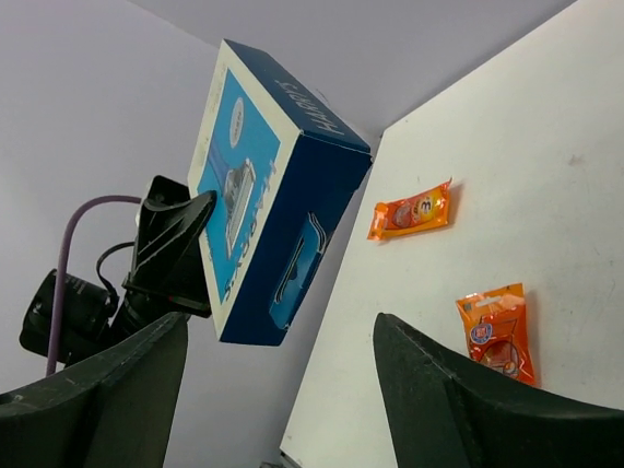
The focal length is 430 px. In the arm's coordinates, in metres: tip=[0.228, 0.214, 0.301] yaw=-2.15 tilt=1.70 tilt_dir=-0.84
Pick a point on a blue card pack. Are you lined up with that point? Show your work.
Blue card pack: at (284, 164)
Where the gripper would land, going straight down: right of the image
Error right in the image ~ 0.035 m, after correcting for the viewing angle (in raw pixels, the point is left of the landing spot)
Error up in the image ~ 0.047 m
Image right, in the arm's axes = (cos(yaw), sin(yaw)) = (cos(-2.15), sin(-2.15)) = (-0.547, -0.837)
Image up, in the arm's axes = (-sin(yaw), cos(yaw)) = (0.837, -0.547)
Move = error right * image right + error up * image up = 0.035 * (-0.547, -0.837) + 0.047 * (0.837, -0.547) = (0.020, -0.055) m
New position = tip + move = (0.228, 0.214) + (0.020, -0.055) = (0.248, 0.159) m
Length of the move = sqrt(0.020**2 + (-0.055)**2) = 0.059 m
Lined up (within 0.02 m)? 0.059 >= 0.02, so no
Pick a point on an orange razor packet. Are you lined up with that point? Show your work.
Orange razor packet: at (493, 314)
Where the gripper would land, going straight down: right of the image
Error right in the image ~ -0.060 m
Error up in the image ~ 0.219 m
Image right, in the arm's axes = (cos(yaw), sin(yaw)) = (cos(-2.15), sin(-2.15)) = (-0.547, -0.837)
Image up, in the arm's axes = (-sin(yaw), cos(yaw)) = (0.837, -0.547)
Move = error right * image right + error up * image up = -0.060 * (-0.547, -0.837) + 0.219 * (0.837, -0.547) = (0.216, -0.070) m
New position = tip + move = (0.228, 0.214) + (0.216, -0.070) = (0.444, 0.144) m
Length of the move = sqrt(0.216**2 + (-0.070)**2) = 0.227 m
Lined up (within 0.02 m)? 0.227 >= 0.02, so no
